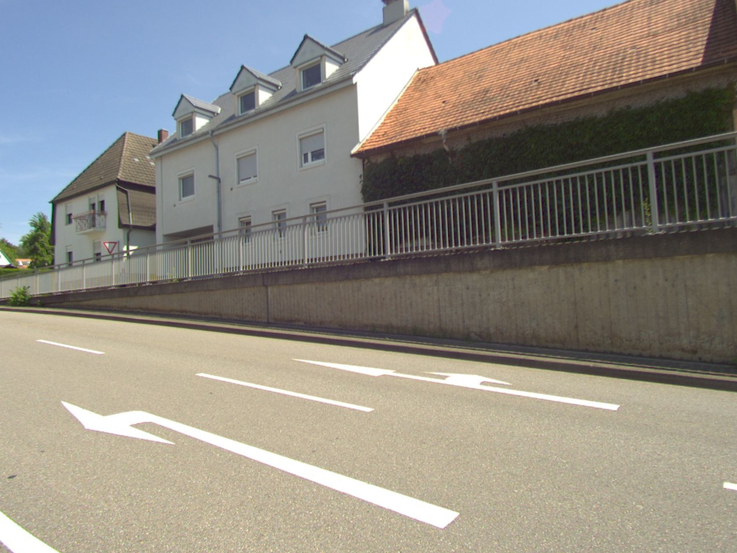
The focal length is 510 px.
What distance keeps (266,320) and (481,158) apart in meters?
8.62

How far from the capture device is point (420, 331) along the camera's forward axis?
10432 millimetres

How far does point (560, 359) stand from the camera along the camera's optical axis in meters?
8.14

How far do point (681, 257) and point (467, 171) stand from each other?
31.2ft

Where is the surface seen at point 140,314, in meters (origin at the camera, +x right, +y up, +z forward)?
(-7.79, -1.27, 16.73)

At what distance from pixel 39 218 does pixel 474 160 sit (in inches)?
1672

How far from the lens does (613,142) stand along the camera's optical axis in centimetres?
1459

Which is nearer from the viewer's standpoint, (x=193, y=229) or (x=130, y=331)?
(x=130, y=331)

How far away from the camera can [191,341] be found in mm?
11280

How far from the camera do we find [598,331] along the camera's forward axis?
854 centimetres

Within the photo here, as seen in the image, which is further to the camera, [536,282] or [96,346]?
[96,346]

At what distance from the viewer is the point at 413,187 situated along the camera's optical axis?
702 inches

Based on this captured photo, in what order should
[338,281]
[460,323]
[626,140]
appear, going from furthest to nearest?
[626,140] → [338,281] → [460,323]

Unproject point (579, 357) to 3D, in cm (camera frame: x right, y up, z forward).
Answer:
(329, -123, 841)

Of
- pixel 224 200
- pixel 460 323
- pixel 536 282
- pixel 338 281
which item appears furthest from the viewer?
pixel 224 200

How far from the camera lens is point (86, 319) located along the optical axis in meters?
16.7

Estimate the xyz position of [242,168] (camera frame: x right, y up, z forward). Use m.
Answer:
(-5.89, 4.90, 23.18)

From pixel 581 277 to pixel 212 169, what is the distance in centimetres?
1980

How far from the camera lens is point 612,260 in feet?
27.3

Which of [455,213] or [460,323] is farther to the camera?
[455,213]

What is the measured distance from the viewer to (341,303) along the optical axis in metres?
11.6

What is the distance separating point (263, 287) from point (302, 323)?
1.56m

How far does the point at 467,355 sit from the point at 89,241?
29658mm
